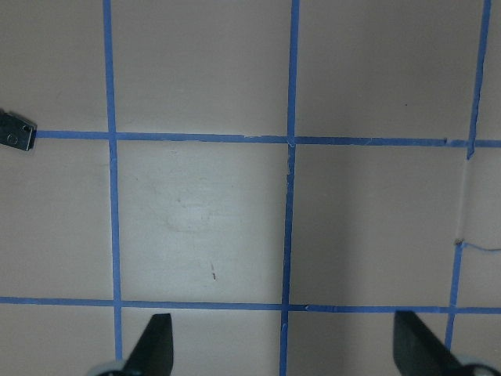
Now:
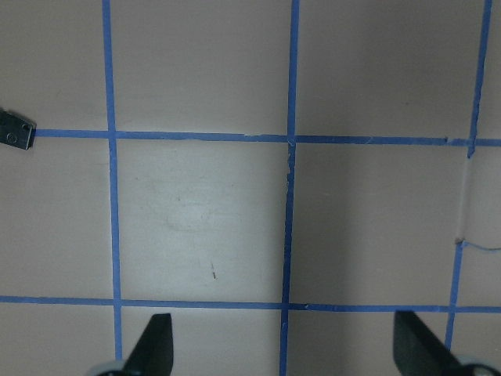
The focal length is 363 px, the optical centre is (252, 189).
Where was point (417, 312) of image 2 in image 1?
[417, 312]
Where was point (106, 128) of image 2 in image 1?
[106, 130]
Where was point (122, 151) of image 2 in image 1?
[122, 152]
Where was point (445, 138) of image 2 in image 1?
[445, 139]
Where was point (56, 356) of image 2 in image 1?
[56, 357]
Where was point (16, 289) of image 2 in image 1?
[16, 290]
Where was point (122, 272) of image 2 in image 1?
[122, 273]
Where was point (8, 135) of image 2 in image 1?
[8, 136]
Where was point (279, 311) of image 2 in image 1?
[279, 312]
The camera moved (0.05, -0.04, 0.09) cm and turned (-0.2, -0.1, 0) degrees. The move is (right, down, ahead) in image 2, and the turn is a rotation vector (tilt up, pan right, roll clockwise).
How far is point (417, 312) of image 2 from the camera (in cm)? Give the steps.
Match in image 1: (417, 312)
Lens distortion: small
Without the rotation = (417, 312) rotated by (0.2, 0.1, 0) degrees = (418, 311)
Shift in x = 418 − 417 = 1 px, too small to triangulate
Estimated depth ≈ 52.3 cm
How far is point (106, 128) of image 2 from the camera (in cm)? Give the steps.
Match in image 1: (106, 130)
Lens distortion: small
Without the rotation = (106, 130) rotated by (0.2, 0.1, 0) degrees = (107, 129)
Shift in x = 107 − 106 = 1 px, too small to triangulate
Estimated depth ≈ 48.3 cm
